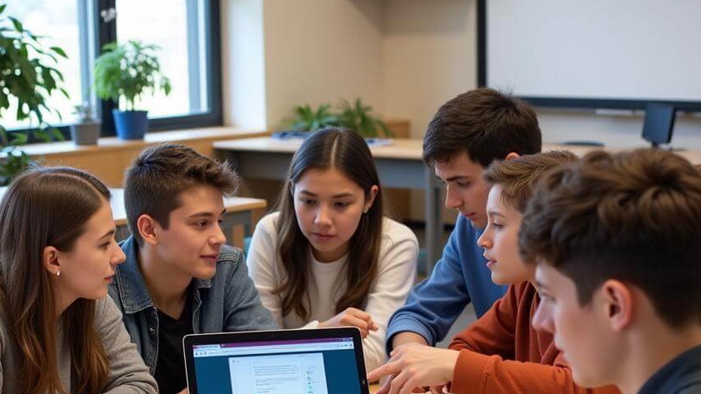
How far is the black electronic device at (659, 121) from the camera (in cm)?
584.0
